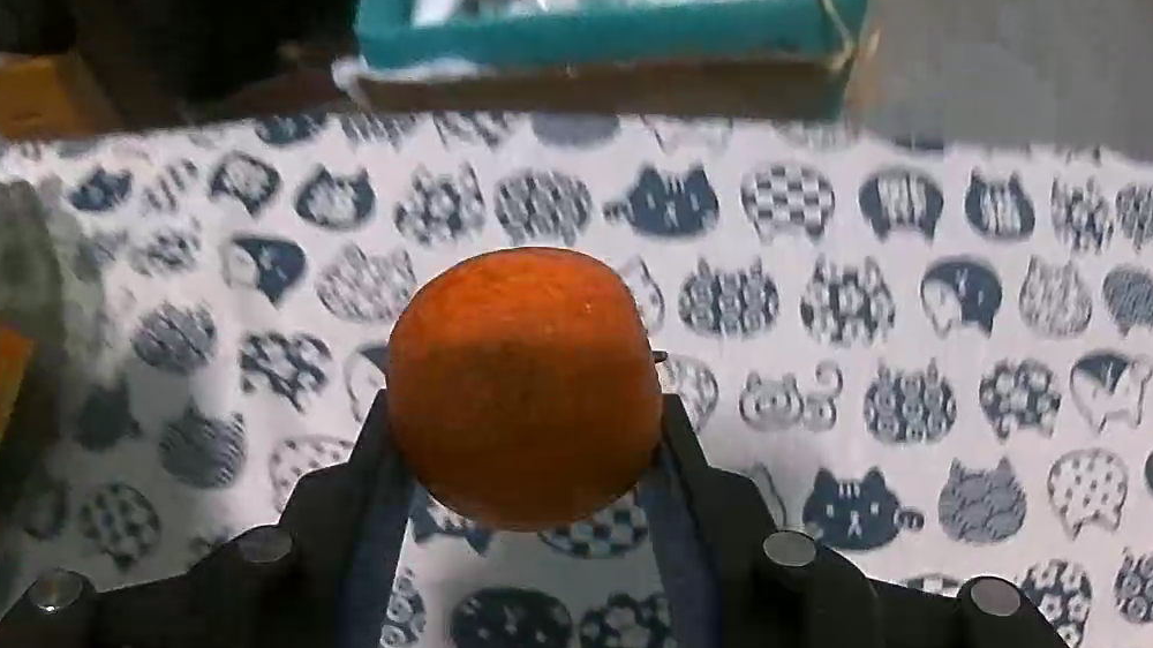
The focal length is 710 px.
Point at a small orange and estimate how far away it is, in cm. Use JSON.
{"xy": [520, 373], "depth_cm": 9.1}
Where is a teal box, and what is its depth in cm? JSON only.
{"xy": [783, 23], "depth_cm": 43.0}
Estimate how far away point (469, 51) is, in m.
0.456
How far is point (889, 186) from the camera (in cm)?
28.5
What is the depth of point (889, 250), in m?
0.276
